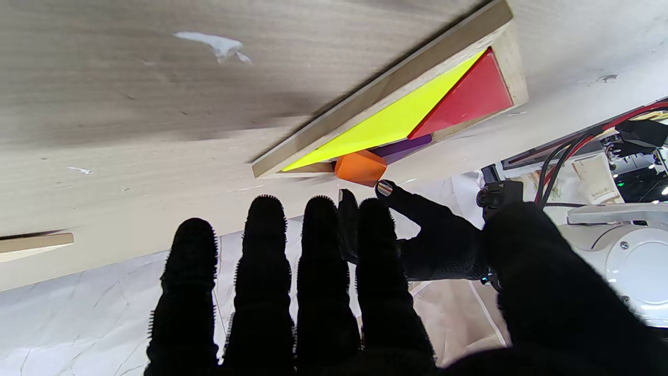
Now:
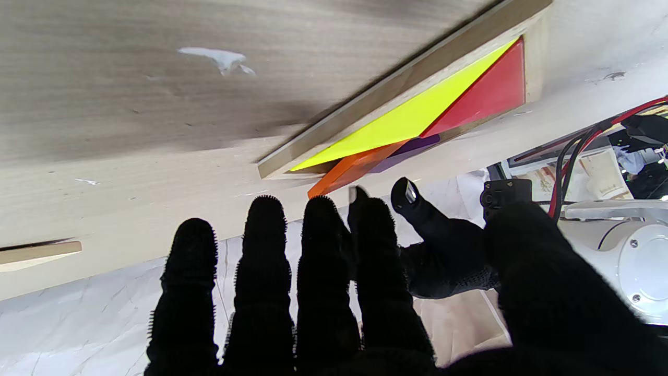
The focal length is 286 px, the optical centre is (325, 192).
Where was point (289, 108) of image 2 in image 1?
[285, 100]
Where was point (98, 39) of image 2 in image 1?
[94, 20]
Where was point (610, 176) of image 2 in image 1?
[602, 180]
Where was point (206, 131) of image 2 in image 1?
[201, 120]
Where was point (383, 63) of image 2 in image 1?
[380, 56]
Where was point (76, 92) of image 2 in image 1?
[71, 74]
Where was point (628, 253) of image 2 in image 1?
[617, 253]
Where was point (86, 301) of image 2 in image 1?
[77, 296]
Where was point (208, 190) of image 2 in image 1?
[203, 183]
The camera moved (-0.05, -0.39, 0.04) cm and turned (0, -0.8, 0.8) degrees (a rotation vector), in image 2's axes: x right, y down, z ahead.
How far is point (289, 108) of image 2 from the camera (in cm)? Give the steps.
In image 1: (285, 100)
Lens distortion: small
Corrected for the turn = (285, 100) rotated by (0, 0.8, -0.8) degrees = (288, 101)
Parallax in y = 101 − 108 = -7 px, too small to triangulate
Estimated depth ≈ 13.8 cm
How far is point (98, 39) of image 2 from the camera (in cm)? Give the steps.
In image 1: (94, 20)
Lens distortion: small
Corrected for the turn = (94, 20) rotated by (0, 0.8, -0.8) degrees = (98, 25)
Parallax in y = 25 − 39 = -14 px
Pixels from centre = 25 − 192 = -167 px
Depth = (focal length × move down − pixels from centre × move ahead) ÷ parallax = (286 × (-0.39) − (-167) × 0.04) ÷ (-14) = (-111.54 − (-6.68)) ÷ (-14) = -104.86 ÷ (-14) = 7.5 cm
